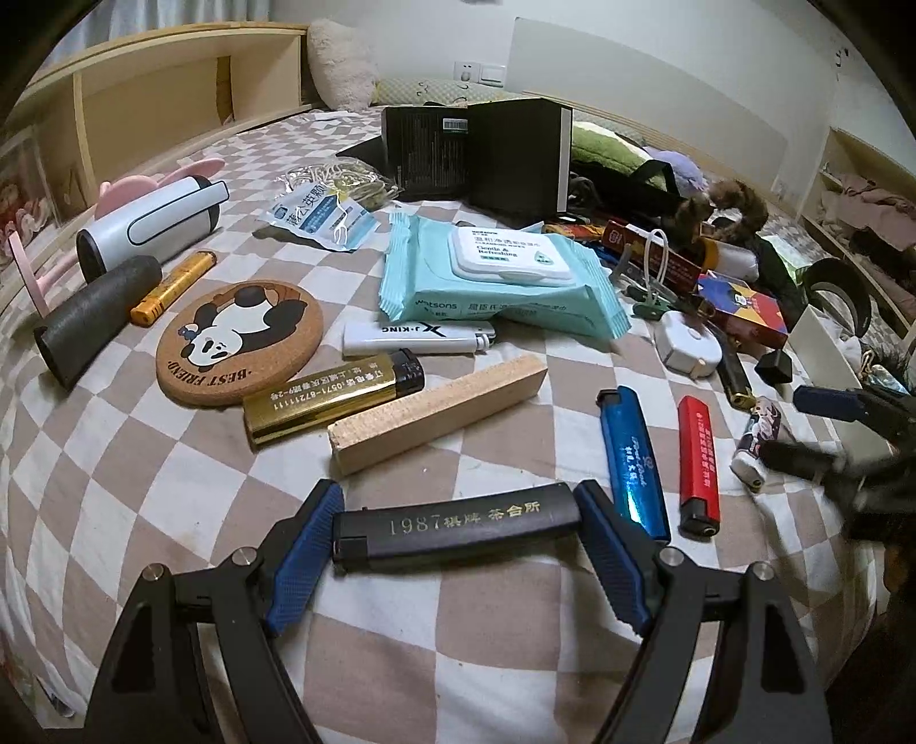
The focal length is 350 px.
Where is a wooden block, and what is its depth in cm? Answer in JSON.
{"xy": [367, 438], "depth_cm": 11.4}
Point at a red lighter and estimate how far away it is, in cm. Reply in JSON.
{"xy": [698, 453], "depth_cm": 13.4}
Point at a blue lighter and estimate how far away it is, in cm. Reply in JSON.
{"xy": [637, 491], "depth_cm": 12.2}
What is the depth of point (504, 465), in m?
0.134
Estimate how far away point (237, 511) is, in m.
0.101
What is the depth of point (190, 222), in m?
0.198
